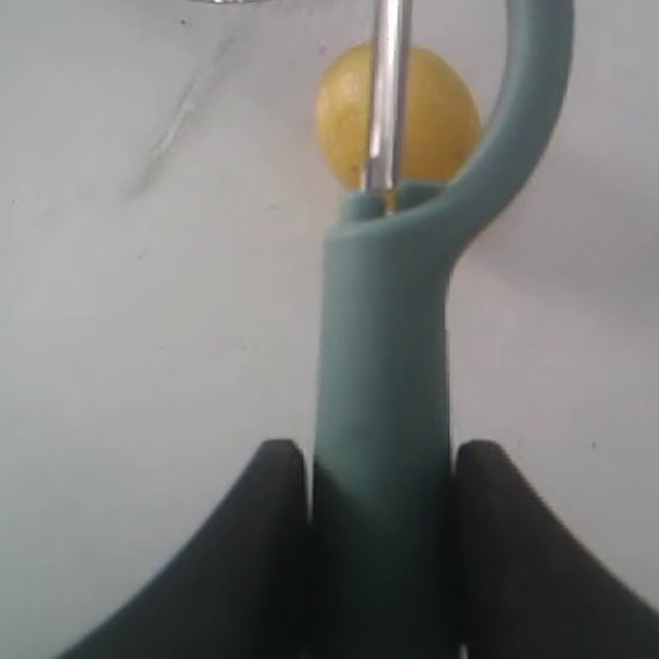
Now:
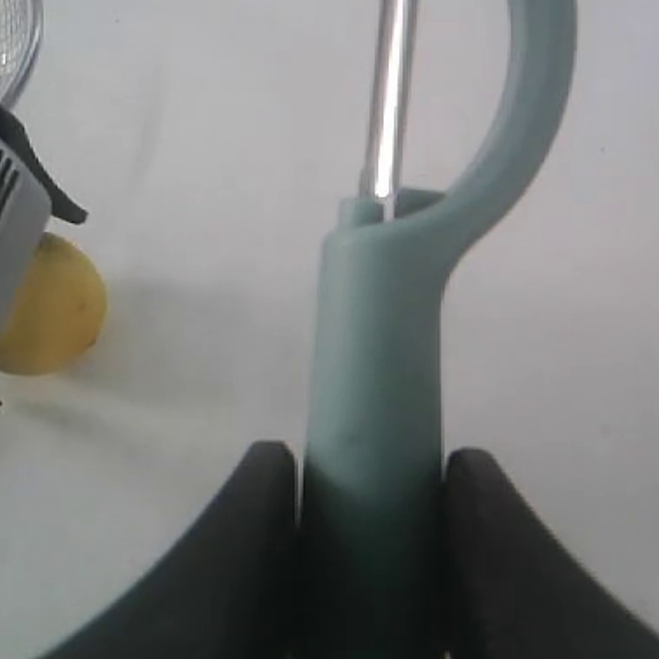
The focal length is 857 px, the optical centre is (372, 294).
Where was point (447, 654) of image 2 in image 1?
on the gripper
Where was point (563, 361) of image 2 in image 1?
out of view
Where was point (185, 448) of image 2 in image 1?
[517, 332]
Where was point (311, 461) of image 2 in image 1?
on the gripper
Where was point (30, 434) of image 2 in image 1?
hidden
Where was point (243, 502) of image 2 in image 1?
on the gripper
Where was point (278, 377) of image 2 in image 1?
[636, 285]
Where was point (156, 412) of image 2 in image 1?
[496, 283]
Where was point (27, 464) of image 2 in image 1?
hidden
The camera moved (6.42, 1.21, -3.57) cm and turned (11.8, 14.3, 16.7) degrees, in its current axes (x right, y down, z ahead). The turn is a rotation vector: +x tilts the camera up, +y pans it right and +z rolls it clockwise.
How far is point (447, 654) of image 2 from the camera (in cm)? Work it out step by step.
Match in image 1: it moves with the camera, so can't triangulate
Estimated depth ≈ 6.9 cm
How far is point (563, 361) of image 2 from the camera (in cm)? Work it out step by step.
Match in image 1: out of view, so can't triangulate
Estimated depth ≈ 39.3 cm
